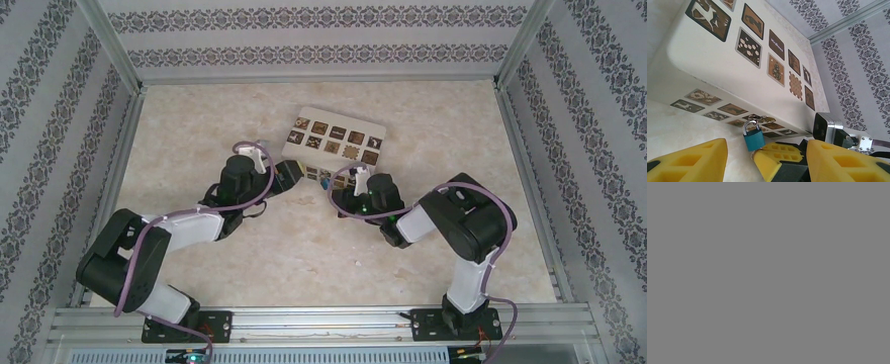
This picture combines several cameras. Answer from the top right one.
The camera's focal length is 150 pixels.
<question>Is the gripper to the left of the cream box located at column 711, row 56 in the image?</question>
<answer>Nope.</answer>
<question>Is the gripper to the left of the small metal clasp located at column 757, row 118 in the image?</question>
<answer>Nope.</answer>
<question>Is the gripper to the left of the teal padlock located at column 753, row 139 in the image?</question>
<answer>Nope.</answer>
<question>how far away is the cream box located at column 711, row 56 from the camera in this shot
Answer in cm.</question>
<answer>Approximately 13 cm.</answer>
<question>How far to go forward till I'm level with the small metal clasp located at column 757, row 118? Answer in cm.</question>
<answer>8 cm.</answer>
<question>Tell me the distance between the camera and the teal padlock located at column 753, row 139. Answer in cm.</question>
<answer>About 19 cm from the camera.</answer>
